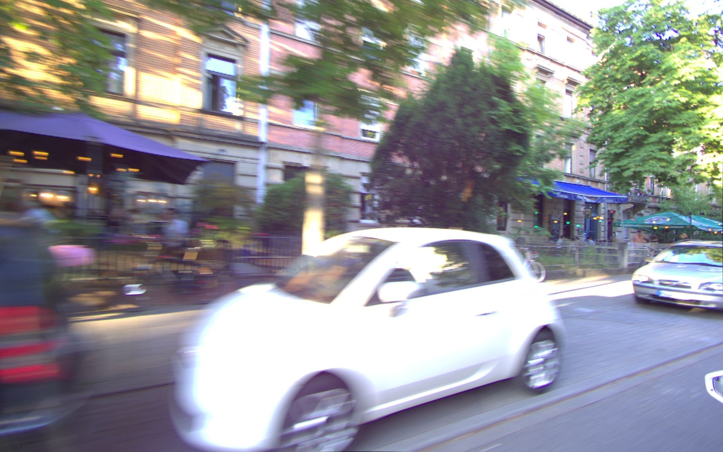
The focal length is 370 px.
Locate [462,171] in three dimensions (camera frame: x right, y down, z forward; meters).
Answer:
(2.65, -1.49, 9.99)

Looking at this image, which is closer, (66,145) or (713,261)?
(713,261)

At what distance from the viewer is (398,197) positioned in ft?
36.2

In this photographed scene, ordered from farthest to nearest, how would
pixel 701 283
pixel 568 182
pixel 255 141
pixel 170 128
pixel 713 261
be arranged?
pixel 568 182, pixel 255 141, pixel 170 128, pixel 713 261, pixel 701 283

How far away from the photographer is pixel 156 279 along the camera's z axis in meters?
6.47

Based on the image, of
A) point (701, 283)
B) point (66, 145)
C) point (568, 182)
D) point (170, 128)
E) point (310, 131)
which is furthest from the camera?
point (568, 182)

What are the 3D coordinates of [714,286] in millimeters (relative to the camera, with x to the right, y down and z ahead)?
(6642, 1045, 7023)

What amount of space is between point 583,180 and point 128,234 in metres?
27.9

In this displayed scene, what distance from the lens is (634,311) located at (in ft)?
23.3

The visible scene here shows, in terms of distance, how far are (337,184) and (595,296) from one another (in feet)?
21.8

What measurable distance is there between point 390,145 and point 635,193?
85.4ft

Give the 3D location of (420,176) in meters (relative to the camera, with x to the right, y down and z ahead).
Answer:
(1.81, -1.59, 11.84)

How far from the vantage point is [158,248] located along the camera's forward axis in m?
7.02

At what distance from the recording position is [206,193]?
7124 mm

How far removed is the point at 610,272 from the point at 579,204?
13518 mm

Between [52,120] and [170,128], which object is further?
[170,128]

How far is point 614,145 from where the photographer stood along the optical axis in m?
15.7

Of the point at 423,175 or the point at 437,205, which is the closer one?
the point at 437,205

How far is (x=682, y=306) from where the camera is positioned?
778cm

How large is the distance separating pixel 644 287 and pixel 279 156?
39.7 ft

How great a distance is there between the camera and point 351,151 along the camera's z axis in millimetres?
16233

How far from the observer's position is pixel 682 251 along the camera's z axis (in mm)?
9196

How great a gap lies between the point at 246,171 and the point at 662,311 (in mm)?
12775
